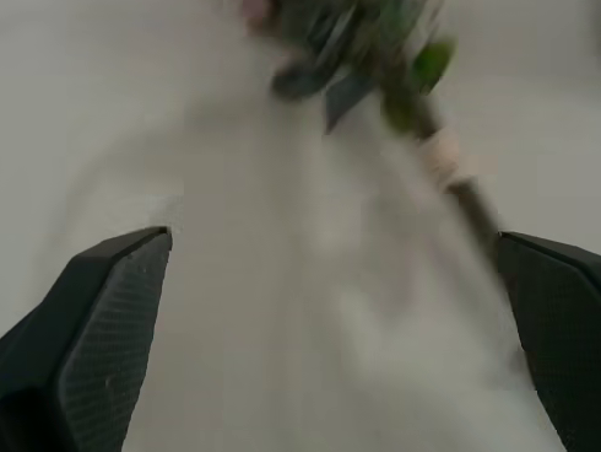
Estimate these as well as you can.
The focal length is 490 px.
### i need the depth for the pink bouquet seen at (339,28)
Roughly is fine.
About 7 in from the camera.

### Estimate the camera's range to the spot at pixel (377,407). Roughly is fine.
Its depth is about 7 in.

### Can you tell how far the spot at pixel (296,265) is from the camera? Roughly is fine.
Its depth is about 8 in.

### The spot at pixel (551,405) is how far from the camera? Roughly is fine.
Somewhere near 3 in.

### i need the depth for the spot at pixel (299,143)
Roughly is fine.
Depth: 8 in.

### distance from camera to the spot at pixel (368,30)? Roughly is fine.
I'd say 7 in.

